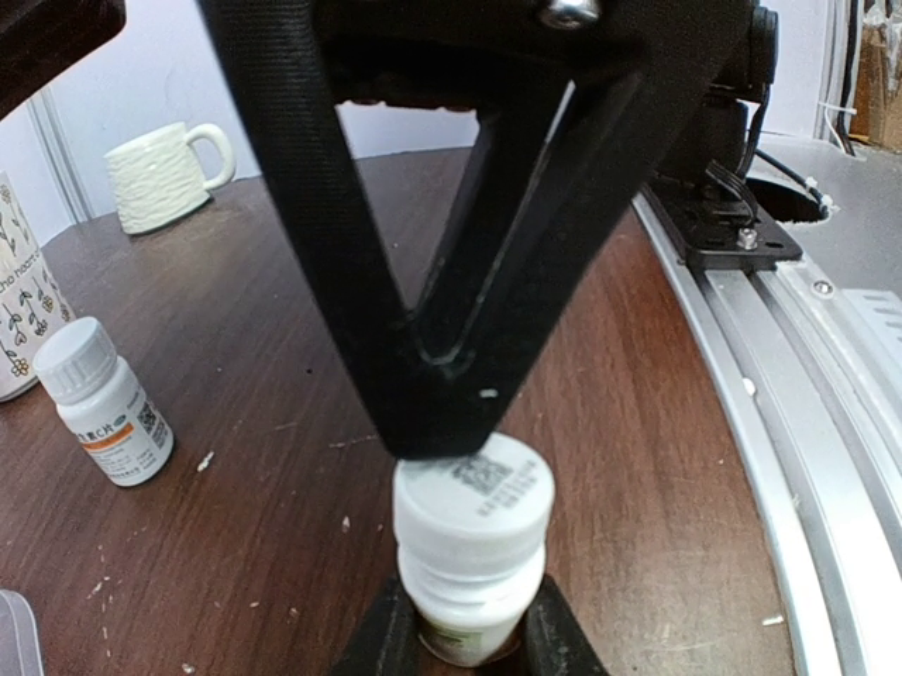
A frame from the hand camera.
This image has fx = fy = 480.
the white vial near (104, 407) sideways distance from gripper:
Left: 12.1 cm
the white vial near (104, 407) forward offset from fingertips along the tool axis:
4.3 cm
